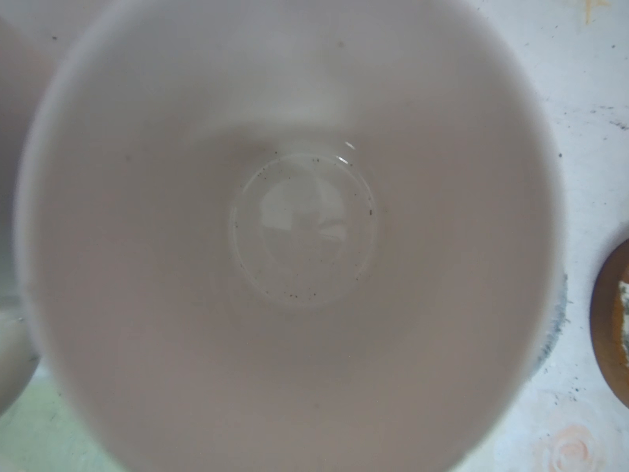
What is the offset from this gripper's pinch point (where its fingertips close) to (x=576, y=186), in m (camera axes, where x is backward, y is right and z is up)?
(-0.065, 0.162, 0.077)

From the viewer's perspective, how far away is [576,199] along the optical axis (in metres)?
0.160

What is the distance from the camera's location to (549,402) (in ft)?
0.497

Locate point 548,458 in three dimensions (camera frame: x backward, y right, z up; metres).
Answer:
(-0.150, 0.132, -0.116)

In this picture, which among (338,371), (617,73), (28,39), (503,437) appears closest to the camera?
(338,371)

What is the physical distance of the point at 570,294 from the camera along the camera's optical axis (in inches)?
6.14

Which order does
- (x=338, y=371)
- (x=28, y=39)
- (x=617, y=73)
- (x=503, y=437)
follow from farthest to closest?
(x=617, y=73), (x=503, y=437), (x=28, y=39), (x=338, y=371)

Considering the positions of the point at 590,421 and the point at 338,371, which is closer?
the point at 338,371

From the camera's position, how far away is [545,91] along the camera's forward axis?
161 millimetres

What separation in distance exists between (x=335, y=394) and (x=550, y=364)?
157 mm

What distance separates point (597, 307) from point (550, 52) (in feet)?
0.492

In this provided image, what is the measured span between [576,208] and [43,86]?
11.69 inches

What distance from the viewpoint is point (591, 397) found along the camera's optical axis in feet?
0.509

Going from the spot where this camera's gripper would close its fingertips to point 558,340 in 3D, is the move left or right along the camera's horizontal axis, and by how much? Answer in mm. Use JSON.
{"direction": "right", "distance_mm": 142}

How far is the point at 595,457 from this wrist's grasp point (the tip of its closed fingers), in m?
0.186

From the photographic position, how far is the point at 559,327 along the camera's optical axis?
15.4 cm

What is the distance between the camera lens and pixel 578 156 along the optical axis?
162 mm

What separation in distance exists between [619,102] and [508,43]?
0.280 feet

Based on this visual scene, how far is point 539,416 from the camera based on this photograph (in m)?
0.150

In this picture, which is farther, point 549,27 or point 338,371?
point 549,27

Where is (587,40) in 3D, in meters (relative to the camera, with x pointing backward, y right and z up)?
(-0.167, 0.180, 0.120)

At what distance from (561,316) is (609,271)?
3.9 centimetres

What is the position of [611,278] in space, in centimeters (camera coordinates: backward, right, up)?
(-15.2, 17.3, -2.3)

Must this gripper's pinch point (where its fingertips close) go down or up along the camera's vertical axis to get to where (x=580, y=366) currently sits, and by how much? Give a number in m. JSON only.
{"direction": "down", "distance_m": 0.024}

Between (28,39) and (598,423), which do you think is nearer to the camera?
(28,39)

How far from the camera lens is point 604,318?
0.150 metres

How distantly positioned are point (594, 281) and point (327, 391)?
185 millimetres
